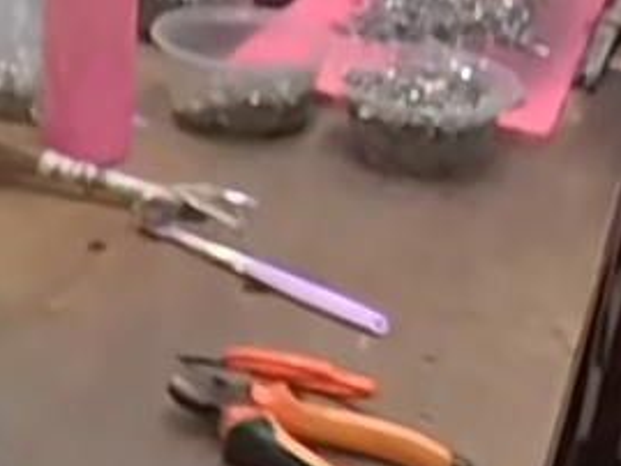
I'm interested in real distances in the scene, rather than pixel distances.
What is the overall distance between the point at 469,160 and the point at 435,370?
25.9 cm

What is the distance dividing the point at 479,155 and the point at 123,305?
0.317 meters

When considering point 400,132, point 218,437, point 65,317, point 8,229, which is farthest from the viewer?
point 400,132

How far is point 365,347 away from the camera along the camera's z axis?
78.2 cm

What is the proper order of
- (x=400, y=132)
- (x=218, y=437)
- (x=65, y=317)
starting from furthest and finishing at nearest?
(x=400, y=132) → (x=65, y=317) → (x=218, y=437)

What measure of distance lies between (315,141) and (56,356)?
0.342 m

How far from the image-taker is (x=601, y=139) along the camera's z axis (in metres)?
1.106

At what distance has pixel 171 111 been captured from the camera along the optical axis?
102.5 centimetres

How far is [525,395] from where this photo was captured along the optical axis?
75.4cm

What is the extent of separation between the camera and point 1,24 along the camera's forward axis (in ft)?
3.303

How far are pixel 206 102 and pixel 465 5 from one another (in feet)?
1.298

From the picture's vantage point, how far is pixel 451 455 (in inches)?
26.15

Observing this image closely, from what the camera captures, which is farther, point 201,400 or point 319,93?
point 319,93

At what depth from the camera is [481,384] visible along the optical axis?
76.3 cm

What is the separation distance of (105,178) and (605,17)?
0.648 meters

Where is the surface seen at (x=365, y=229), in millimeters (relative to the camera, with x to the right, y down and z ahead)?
(35, -2, 871)

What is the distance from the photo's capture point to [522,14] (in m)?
1.322

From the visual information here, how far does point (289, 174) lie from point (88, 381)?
29.0cm

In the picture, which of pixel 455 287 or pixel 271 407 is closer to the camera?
pixel 271 407

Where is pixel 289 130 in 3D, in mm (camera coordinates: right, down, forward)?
(-15, -76, 1023)

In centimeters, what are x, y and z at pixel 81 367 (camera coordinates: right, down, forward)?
(-11.8, 7.0, 72.8)

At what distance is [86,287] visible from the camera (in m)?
0.809

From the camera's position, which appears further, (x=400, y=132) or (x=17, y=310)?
(x=400, y=132)
